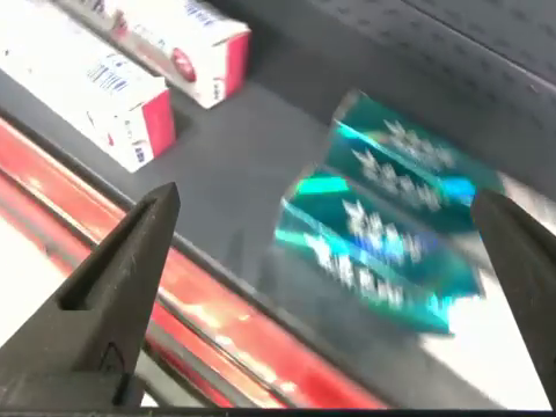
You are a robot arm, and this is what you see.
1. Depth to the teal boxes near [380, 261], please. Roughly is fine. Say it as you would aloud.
twenty-three centimetres
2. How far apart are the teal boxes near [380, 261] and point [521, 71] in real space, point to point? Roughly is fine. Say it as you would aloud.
twenty-four centimetres
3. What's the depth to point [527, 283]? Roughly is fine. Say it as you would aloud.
nine centimetres
